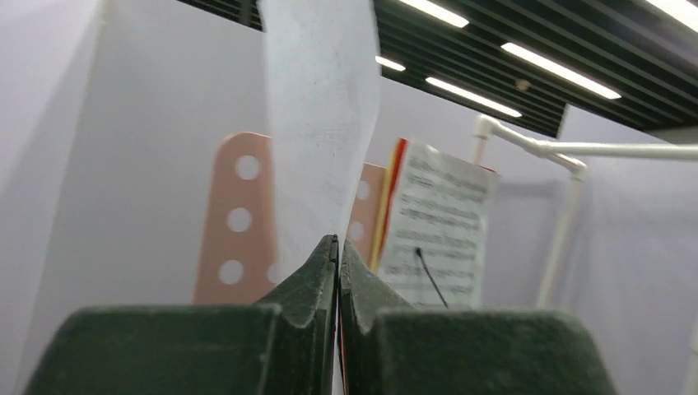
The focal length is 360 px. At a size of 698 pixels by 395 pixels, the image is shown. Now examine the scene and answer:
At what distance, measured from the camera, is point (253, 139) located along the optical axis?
295 millimetres

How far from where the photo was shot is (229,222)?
28.5 cm

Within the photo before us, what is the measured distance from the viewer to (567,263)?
951 mm

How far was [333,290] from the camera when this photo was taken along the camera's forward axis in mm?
94

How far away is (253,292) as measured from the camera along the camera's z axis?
30.2cm

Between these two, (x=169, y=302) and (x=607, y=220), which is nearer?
(x=169, y=302)

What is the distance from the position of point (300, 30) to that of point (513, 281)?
98.0 cm

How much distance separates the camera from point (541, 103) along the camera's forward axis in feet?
8.931

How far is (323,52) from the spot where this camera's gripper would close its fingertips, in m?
0.087

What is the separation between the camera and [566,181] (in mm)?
982

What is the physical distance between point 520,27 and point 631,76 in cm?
121.9

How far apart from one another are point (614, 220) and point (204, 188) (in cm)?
95.6

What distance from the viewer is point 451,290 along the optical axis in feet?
1.561

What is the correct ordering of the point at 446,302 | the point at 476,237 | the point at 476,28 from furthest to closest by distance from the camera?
the point at 476,28 → the point at 476,237 → the point at 446,302

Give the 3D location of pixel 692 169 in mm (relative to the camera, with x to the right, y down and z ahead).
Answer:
(739, -65, 743)

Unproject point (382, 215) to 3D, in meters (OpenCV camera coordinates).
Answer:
(0.043, 0.015, 0.388)

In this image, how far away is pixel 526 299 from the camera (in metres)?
0.979

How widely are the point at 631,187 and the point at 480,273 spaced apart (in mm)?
605

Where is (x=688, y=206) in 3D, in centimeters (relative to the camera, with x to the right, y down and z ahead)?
(72.3, 1.3, 73.4)

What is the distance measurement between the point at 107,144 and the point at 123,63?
0.146 meters

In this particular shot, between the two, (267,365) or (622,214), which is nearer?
(267,365)

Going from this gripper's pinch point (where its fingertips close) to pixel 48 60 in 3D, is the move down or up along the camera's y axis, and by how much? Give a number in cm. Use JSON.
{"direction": "up", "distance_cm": 22.0}

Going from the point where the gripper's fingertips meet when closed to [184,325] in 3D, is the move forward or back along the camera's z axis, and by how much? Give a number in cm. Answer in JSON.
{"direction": "back", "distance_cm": 11.7}

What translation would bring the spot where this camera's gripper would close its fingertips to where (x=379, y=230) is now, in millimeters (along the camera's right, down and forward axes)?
(42, 15, 239)

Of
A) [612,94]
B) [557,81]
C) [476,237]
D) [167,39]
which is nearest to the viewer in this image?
[476,237]

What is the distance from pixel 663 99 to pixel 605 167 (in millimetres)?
2956

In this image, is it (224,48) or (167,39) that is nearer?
(167,39)
